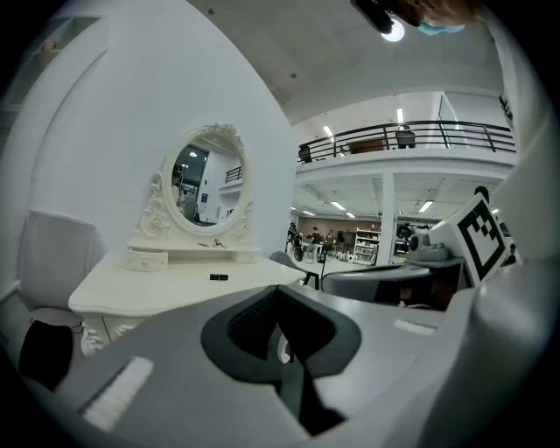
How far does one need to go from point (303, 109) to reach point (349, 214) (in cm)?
447.9

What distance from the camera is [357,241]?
532.7 centimetres

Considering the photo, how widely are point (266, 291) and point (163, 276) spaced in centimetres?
54.1

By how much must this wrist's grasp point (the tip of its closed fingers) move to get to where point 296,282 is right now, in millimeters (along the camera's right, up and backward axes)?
(87, -274, -568)

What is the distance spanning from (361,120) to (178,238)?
5.417 meters

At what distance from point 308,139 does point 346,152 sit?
2123 mm

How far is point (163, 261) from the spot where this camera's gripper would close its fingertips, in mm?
568

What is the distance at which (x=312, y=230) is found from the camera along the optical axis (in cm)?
573.6

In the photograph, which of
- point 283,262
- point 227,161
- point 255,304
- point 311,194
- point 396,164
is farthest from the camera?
point 311,194

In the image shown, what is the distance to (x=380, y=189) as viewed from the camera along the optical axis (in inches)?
121.76

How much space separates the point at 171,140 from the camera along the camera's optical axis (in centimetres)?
51.1

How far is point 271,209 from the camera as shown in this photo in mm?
1113

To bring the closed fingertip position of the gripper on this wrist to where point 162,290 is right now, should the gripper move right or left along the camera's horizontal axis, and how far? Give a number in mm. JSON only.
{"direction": "left", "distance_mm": 378}

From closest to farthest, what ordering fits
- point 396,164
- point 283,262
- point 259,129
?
point 259,129, point 283,262, point 396,164

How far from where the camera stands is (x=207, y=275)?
20.16 inches

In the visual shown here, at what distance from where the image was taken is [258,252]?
855 mm

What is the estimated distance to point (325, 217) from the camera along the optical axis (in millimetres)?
5617

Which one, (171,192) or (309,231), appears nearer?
(171,192)

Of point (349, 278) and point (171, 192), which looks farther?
point (171, 192)

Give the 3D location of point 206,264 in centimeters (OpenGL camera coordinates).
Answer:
(-37.8, -22.4, -62.8)

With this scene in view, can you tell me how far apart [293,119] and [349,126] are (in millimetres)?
1964

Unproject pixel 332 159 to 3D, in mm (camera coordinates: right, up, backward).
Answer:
(1362, 1603, -3061)

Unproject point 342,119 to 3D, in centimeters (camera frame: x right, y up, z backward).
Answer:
(217.2, 351.0, -357.3)

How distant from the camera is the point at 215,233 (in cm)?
74.3

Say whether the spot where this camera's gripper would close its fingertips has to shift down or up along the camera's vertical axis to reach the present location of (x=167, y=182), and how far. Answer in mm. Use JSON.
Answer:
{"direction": "up", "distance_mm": 249}

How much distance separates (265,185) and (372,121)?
4785mm

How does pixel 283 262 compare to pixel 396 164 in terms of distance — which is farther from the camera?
pixel 396 164
